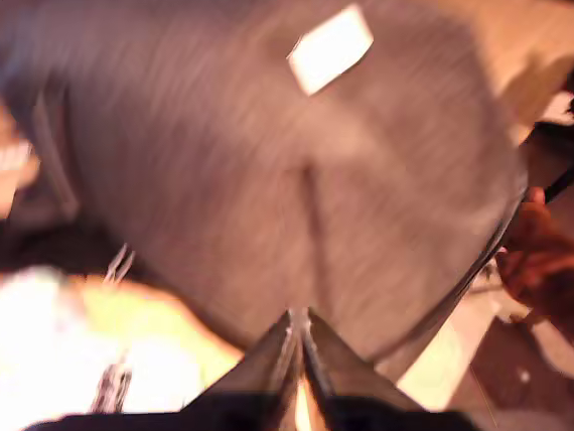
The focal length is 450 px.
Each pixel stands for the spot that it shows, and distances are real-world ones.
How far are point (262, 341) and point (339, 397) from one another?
0.03 m

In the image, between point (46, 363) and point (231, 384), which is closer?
point (231, 384)

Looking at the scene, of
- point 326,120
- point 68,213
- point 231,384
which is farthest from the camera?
point 68,213

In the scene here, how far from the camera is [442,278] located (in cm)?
28.6

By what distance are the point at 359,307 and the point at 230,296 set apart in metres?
0.08

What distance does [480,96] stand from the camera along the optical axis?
32.2cm

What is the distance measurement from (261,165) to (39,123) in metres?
0.21

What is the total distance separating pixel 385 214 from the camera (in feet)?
0.88

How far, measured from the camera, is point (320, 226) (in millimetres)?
251

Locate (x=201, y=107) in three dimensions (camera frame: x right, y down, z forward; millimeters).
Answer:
(-49, -62, 264)

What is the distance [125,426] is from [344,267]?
0.689 feet

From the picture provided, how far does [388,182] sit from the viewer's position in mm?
270

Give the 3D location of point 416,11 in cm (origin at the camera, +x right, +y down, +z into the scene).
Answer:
(8.5, -13.4, 30.4)

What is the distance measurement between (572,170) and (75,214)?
1.57 meters

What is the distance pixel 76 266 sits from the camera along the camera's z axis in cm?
39.0

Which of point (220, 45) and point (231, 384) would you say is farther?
point (220, 45)

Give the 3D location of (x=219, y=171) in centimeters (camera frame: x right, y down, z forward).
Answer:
(-3.9, -2.5, 25.9)

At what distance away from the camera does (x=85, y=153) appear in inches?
13.11

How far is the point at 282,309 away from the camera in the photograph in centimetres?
26.8

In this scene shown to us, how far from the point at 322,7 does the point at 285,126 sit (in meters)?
0.09

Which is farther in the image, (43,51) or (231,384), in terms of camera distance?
(43,51)

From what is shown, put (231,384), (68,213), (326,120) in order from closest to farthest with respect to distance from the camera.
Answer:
(231,384) → (326,120) → (68,213)

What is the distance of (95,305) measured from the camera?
373 millimetres
